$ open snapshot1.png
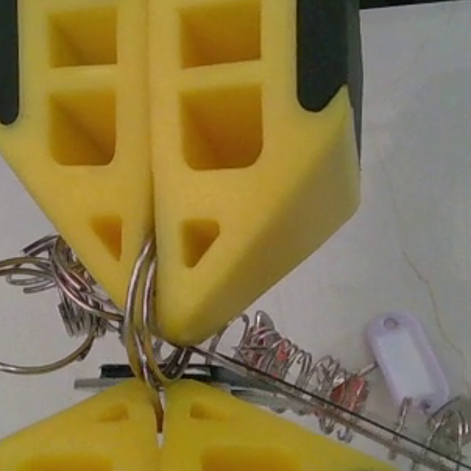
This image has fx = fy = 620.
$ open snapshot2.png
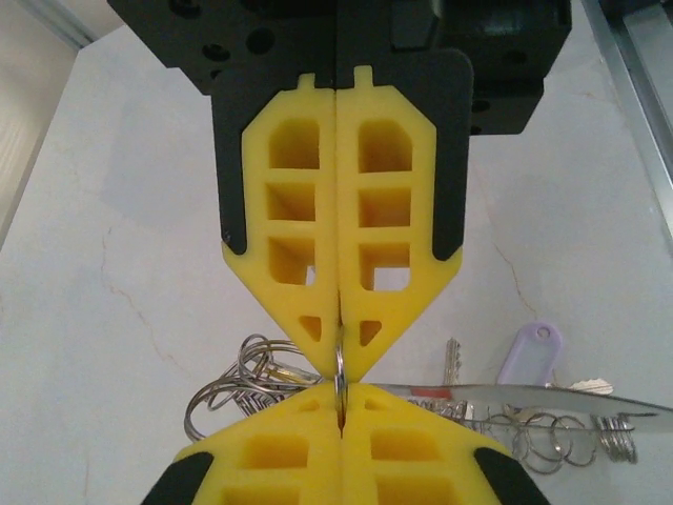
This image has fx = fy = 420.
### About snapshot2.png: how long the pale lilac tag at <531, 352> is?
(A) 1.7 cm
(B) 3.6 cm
B

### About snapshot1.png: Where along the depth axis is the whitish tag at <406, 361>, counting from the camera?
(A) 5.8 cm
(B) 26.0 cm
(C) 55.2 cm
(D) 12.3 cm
B

